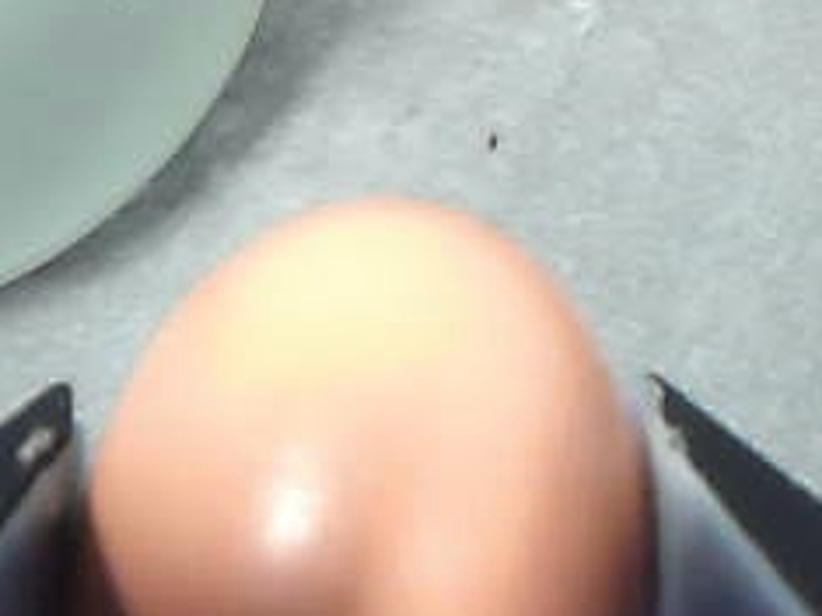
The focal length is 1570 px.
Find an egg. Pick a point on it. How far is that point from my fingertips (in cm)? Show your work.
Where the fingertips would meet: at (355, 425), depth ≈ 13.4 cm
Egg: at (365, 579), depth ≈ 9.7 cm
Ahead = object depth - fingertip depth = 9.7 - 13.4 = -3.7 cm
Right of the fingertips ≈ 0.1 cm
Down from the fingertips ≈ 0.2 cm
Distance = sqrt(ahead^2 + right^2 + down^2) = sqrt((-3.7)^2 + 0.1^2 + 0.2^2) = 3.7 cm
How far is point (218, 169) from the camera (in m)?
0.43
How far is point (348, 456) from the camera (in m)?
0.10
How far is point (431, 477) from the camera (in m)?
0.10
